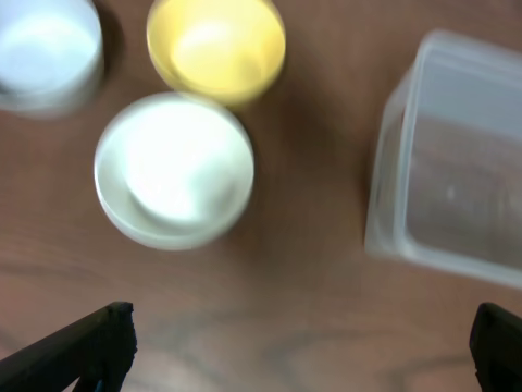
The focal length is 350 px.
Tapping the white cup at (173, 170) on its right edge sends it which way, away from the centre or toward the centre of the image?
(A) toward the centre (B) away from the centre
(B)
Could the gripper sweep through the whole right half of the photo and hit the white cup at (173, 170)?
(A) no (B) yes
(A)
In a Cartesian frame with y pointing up over the image, would subtracting the y of the white cup at (173, 170) from the y of the yellow cup at (216, 38) give a negative or positive number?
(A) negative (B) positive
(B)
